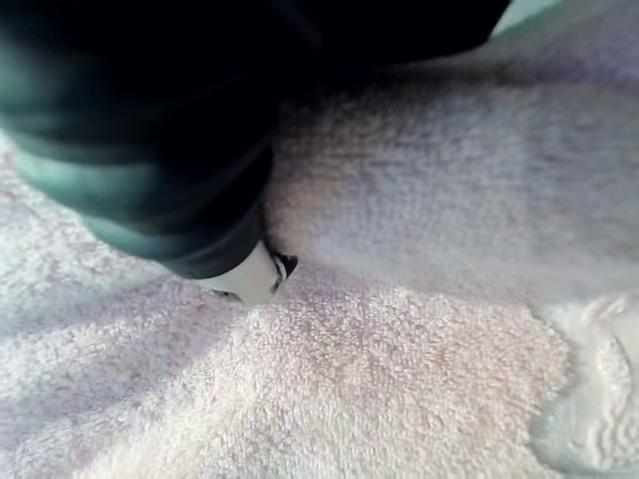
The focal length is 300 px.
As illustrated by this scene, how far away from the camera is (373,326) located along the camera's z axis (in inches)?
5.21

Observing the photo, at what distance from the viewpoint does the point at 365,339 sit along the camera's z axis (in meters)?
0.131

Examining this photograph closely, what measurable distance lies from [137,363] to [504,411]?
161 millimetres

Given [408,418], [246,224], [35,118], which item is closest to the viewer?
[35,118]

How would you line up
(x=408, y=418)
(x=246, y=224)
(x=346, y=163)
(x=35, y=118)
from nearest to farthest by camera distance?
(x=35, y=118), (x=246, y=224), (x=346, y=163), (x=408, y=418)

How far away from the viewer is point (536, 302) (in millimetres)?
139

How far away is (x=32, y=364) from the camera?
5.04 inches

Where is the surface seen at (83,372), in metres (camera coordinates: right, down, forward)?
(-0.096, 0.052, 0.128)

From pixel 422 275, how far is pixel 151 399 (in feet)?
0.421

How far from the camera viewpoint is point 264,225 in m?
0.113

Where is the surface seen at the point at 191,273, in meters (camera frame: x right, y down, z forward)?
(-0.035, 0.007, 0.090)

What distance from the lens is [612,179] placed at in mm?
108

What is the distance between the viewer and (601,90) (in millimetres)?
103

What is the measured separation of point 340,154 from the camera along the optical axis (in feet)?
0.336

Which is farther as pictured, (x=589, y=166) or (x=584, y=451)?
(x=584, y=451)

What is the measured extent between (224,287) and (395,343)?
77 mm

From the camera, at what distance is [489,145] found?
0.344 ft

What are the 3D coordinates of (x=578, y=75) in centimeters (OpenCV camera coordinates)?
(9.2, -6.0, 10.3)

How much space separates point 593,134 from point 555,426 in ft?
0.402

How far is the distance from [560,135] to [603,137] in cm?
1.6

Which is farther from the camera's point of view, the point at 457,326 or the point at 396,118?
the point at 457,326

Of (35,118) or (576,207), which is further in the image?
(576,207)

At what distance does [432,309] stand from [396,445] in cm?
5.8
